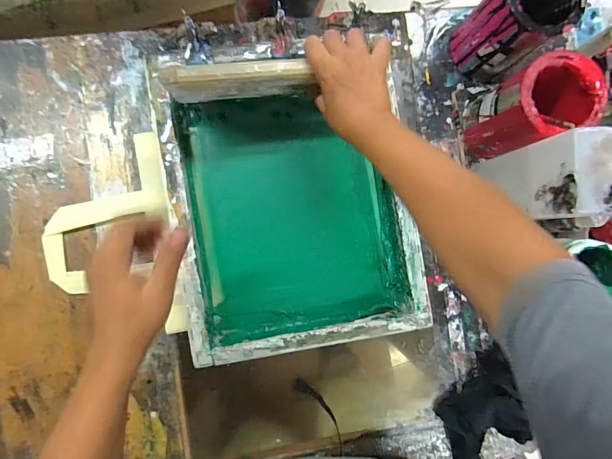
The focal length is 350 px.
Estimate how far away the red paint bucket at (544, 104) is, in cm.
49.9
